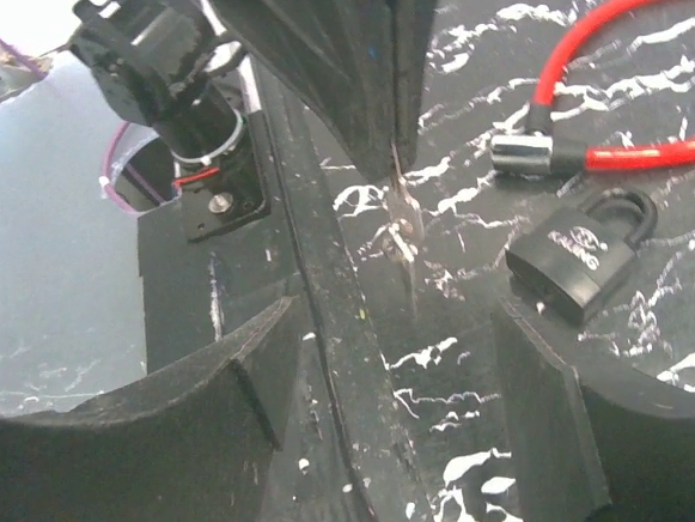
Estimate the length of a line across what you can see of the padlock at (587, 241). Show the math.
True size: about 5.2 cm
Edge pixels: (554, 213), (626, 274)
Size in pixels = sqrt((626 - 554)^2 + (274 - 213)^2) = 94 px
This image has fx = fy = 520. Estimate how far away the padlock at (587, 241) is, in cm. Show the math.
Depth = focal length * true size / size in pixels = 520 * 5.2 / 94 = 28.8 cm
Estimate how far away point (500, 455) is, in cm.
26.4
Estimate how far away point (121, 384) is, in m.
0.35
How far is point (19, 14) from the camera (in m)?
0.59
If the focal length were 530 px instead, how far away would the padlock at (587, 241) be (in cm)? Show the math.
Depth = focal length * true size / size in pixels = 530 * 5.2 / 94 = 29.3 cm
